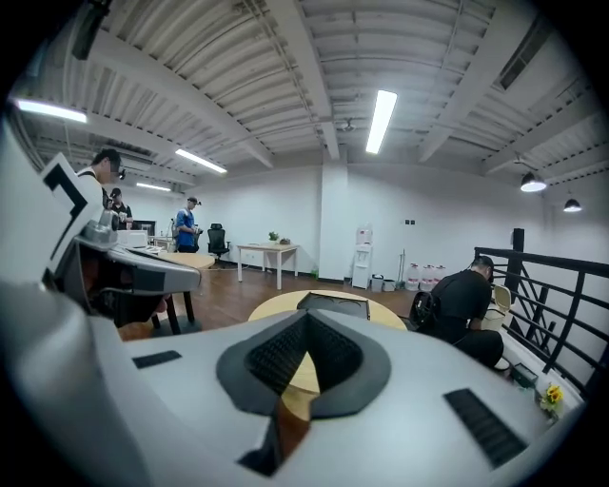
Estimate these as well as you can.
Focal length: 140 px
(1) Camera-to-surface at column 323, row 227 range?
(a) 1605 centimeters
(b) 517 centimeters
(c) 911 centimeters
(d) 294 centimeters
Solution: (d)
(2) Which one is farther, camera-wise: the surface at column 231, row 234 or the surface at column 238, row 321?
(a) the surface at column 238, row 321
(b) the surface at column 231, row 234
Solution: (b)
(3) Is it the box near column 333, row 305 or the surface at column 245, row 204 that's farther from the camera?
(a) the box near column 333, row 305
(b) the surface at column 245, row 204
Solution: (b)
